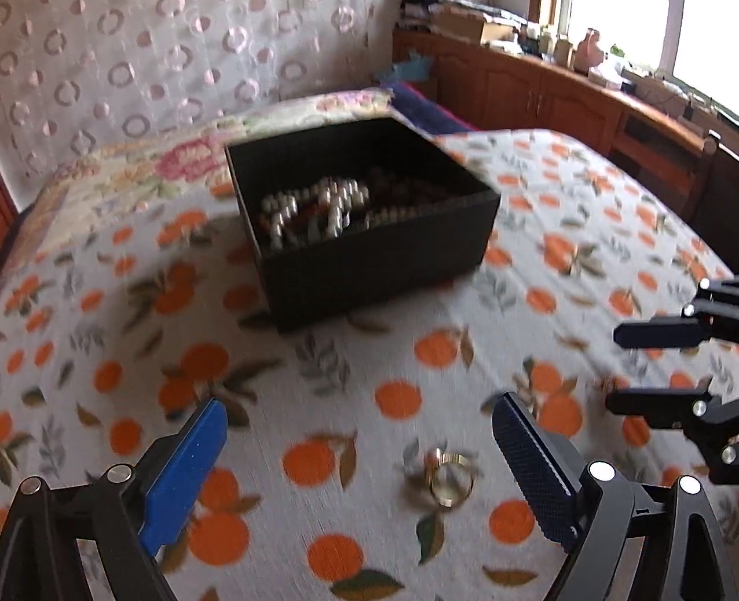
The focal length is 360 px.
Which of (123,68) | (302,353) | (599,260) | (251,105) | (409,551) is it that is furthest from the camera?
(251,105)

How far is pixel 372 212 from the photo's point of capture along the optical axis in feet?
0.707

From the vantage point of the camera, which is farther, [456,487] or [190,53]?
[190,53]

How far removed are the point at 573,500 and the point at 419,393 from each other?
0.334ft

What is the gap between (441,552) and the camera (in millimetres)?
113

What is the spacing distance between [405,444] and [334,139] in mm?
206

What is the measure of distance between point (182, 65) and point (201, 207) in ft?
5.986

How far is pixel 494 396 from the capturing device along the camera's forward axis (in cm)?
16.0

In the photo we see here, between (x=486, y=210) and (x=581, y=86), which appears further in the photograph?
(x=581, y=86)

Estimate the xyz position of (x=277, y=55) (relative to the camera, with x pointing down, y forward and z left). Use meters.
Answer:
(-1.370, 1.605, 0.508)

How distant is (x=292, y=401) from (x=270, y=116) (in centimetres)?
120.6

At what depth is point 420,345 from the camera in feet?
0.587

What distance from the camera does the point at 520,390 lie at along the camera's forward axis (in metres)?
0.161

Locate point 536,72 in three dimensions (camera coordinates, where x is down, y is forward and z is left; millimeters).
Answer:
(-949, 1147, -705)

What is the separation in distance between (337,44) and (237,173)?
2019mm

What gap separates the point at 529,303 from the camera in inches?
7.80

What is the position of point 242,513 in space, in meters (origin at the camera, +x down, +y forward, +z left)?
(0.087, 0.120, 0.051)

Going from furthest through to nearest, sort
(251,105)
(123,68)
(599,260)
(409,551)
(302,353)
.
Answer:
(251,105) > (123,68) > (599,260) > (302,353) > (409,551)

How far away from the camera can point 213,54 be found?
1.433 m

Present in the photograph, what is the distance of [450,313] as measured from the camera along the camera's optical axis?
193 mm

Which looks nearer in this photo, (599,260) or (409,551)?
(409,551)

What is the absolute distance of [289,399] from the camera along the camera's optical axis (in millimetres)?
157

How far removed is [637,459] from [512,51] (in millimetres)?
1773
